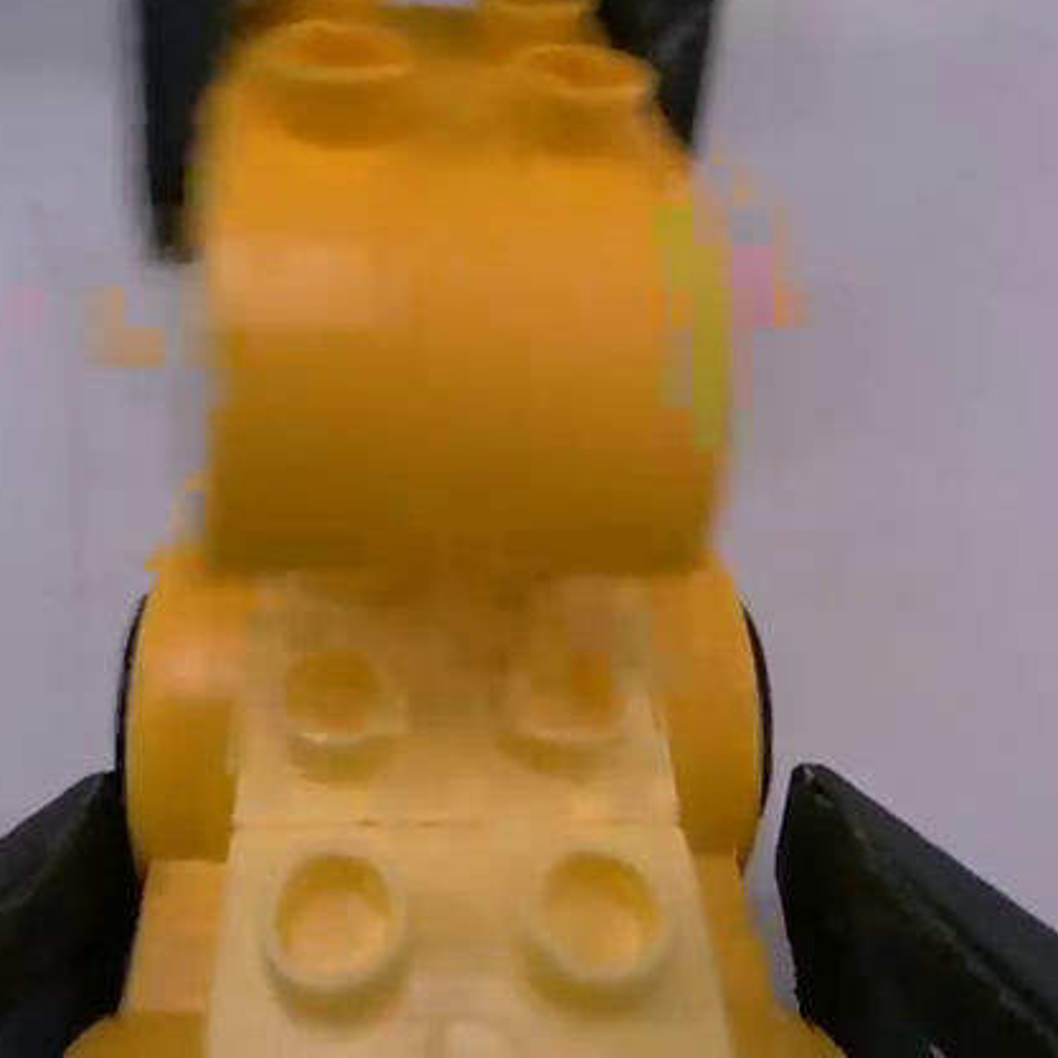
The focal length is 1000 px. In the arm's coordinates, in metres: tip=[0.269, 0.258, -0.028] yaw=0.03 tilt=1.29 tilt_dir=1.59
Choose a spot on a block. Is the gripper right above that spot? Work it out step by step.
Block: at (452, 942)
Where the gripper would land: (459, 825)
Error right in the picture ~ -0.002 m
Error up in the picture ~ -0.021 m
Picture right, in the arm's axes = (cos(yaw), sin(yaw)) = (cos(0.03), sin(0.03)) = (1.000, 0.030)
Picture up, in the arm's axes = (-sin(yaw), cos(yaw)) = (-0.030, 1.000)
Move = error right * picture right + error up * picture up = -0.002 * (1.000, 0.030) + (-0.021) * (-0.030, 1.000) = (-0.001, -0.021) m
Goal = tip + move = (0.269, 0.258) + (-0.001, -0.021) = (0.268, 0.237) m
Distance to move = sqrt((-0.001)**2 + (-0.021)**2) = 0.021 m
Lined up (within 0.02 m)? 0.021 >= 0.02, so no
